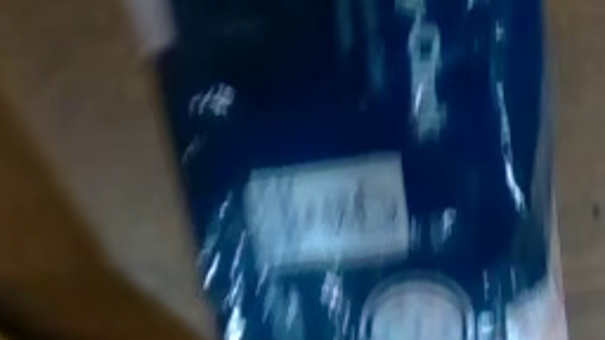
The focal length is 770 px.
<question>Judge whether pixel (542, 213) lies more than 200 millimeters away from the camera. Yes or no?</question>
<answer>No.</answer>
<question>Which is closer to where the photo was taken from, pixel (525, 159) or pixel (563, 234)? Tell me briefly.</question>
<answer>Pixel (525, 159) is the nearer one.</answer>
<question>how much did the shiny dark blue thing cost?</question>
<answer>can't tell from the photo</answer>
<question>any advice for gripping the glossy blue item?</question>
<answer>grip gently, surface may be slippery</answer>
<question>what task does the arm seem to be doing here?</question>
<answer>It may be picking up or moving a glossy blue item, but the blur makes it hard to be sure.</answer>
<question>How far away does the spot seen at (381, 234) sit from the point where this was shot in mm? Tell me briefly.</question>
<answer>109 millimeters from the camera.</answer>
